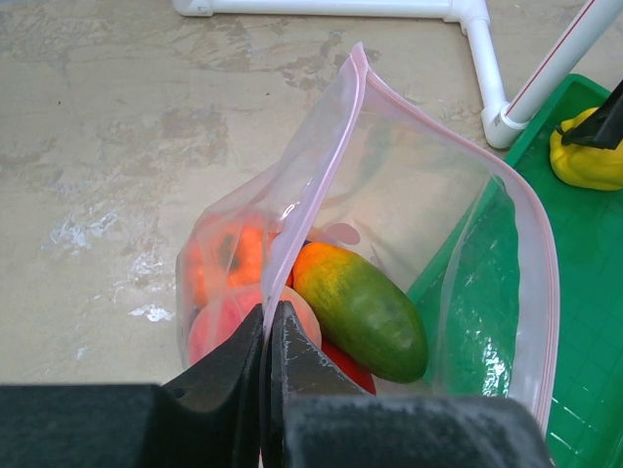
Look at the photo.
Kindly provide the distance between the spot at (386,412) and the spot at (299,57). I need it in inches.
21.3 in
whether the spot at (470,85) is farther from the viewer than the spot at (386,412)
yes
If I'm looking through this camera, how far away is the spot at (71,321)? I need it in inches.
15.1 in
Work out how far the spot at (299,57) is from the camera's viewpoint. I need it in inches.
20.5 in
